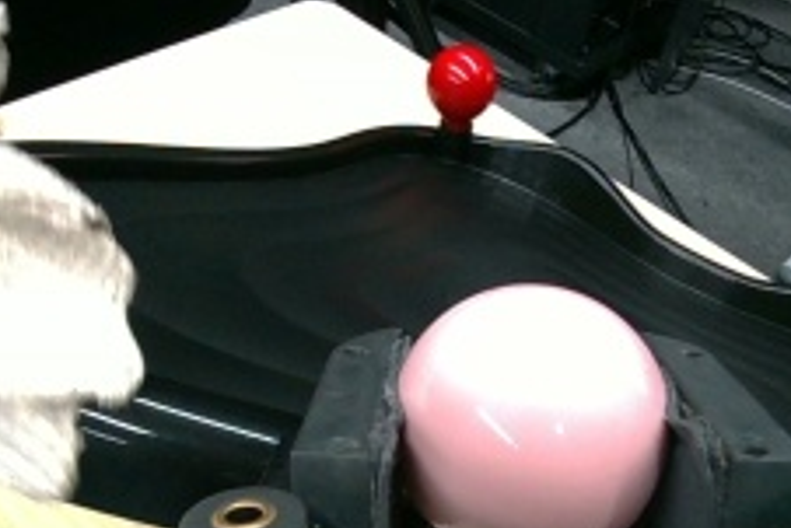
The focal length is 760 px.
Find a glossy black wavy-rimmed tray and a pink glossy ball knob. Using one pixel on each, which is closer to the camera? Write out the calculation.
Glossy black wavy-rimmed tray: pixel (288, 260), depth ~ 22.8 cm
Pink glossy ball knob: pixel (533, 417), depth ~ 7.9 cm
Compare the depths: 7.9 < 22.8
Closer to the camera: pink glossy ball knob
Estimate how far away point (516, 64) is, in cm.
174.3
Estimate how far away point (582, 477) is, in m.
0.079
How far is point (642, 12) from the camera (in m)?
1.748
